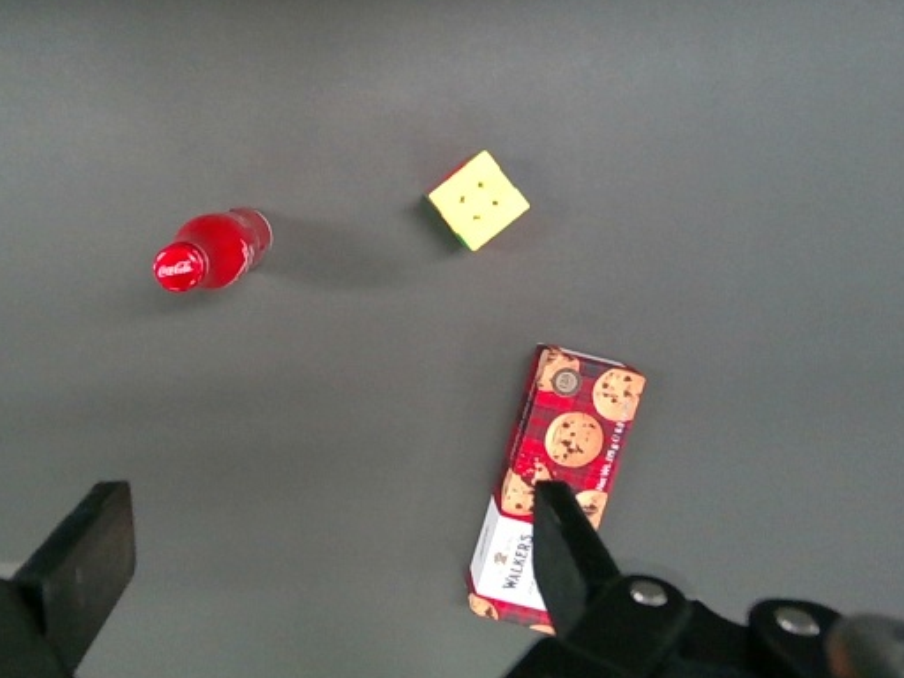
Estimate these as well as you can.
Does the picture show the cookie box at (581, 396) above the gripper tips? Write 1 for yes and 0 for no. 1
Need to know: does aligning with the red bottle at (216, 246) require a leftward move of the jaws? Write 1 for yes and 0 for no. 1
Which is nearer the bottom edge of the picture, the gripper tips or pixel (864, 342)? the gripper tips
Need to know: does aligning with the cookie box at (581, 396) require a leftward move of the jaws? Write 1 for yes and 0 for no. 0
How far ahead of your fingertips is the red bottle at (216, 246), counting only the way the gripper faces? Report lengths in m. 0.290 m
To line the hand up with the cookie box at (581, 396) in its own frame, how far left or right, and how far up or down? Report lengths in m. right by 0.181 m, then down by 0.108 m
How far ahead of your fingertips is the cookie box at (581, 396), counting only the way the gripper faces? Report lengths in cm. 38.9 cm
